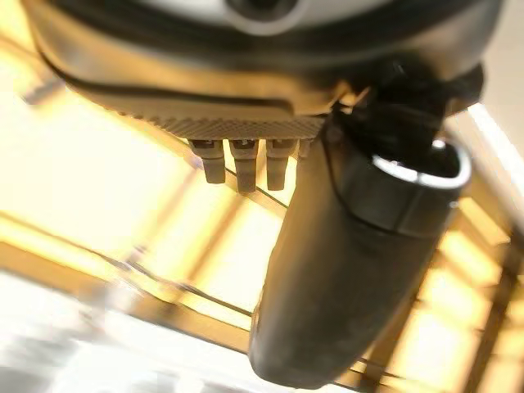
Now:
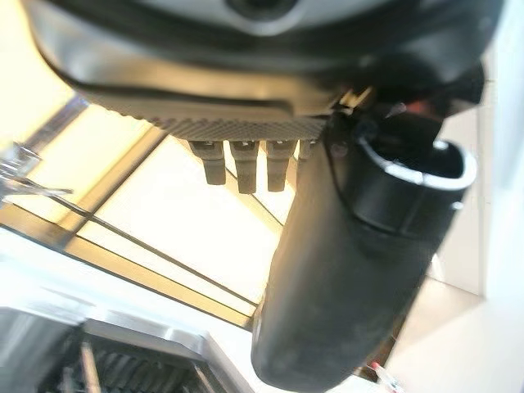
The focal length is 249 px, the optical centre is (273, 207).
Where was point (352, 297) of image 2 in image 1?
on the gripper
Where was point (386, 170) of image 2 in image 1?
on the gripper
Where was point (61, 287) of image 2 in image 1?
[180, 370]
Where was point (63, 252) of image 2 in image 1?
[176, 330]
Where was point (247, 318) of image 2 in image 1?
[356, 374]
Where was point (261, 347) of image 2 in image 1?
on the gripper
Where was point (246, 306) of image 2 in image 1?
hidden
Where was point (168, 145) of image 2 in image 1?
[247, 207]
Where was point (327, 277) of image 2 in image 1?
on the gripper
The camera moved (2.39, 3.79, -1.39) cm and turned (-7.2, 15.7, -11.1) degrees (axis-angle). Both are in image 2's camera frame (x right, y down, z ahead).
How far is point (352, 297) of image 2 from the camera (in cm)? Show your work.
In image 1: it moves with the camera, so can't triangulate
Depth: about 6.2 cm
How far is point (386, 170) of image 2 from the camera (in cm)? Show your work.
In image 1: it moves with the camera, so can't triangulate
Depth: about 4.5 cm
